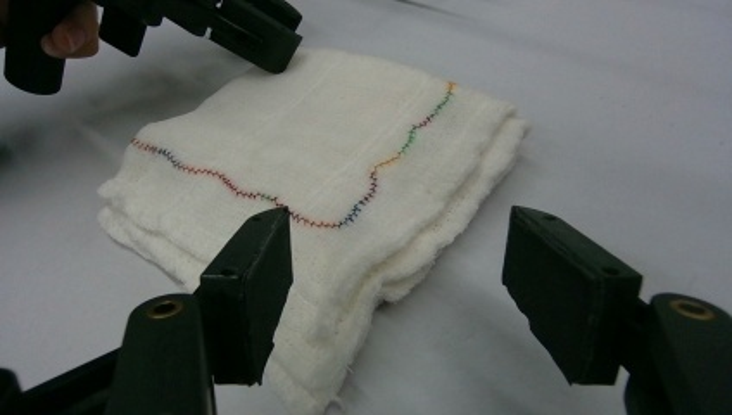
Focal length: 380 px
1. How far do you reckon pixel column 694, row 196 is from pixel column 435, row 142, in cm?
9.7
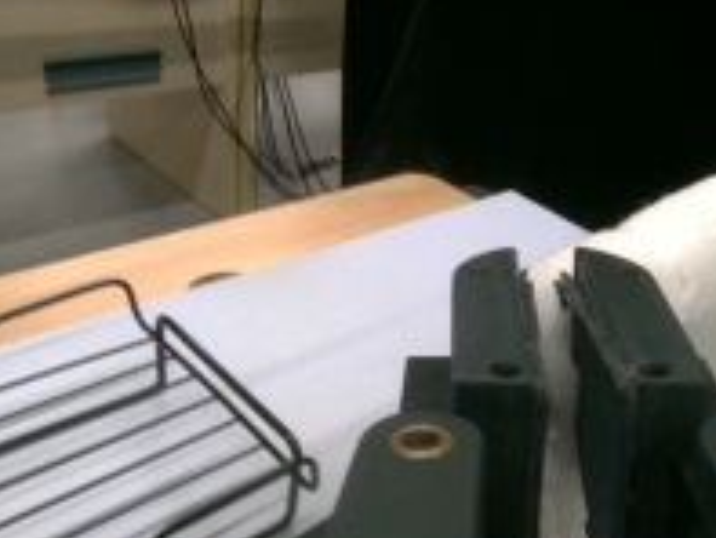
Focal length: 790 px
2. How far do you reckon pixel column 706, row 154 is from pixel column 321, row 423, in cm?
106.7
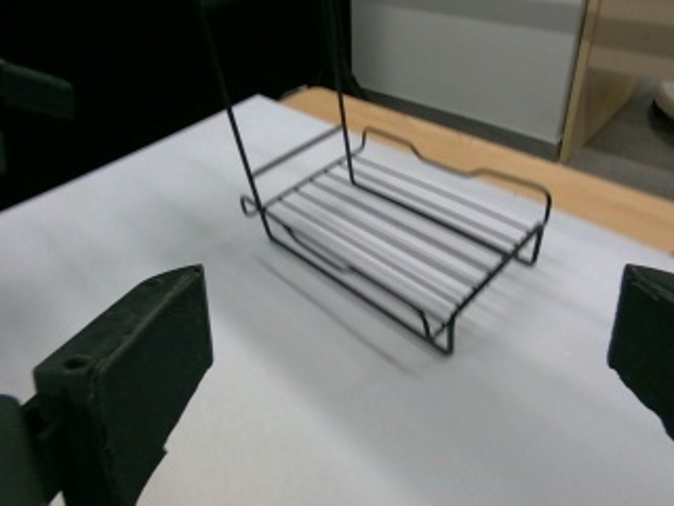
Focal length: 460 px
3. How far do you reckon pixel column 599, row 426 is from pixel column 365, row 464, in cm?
13.2
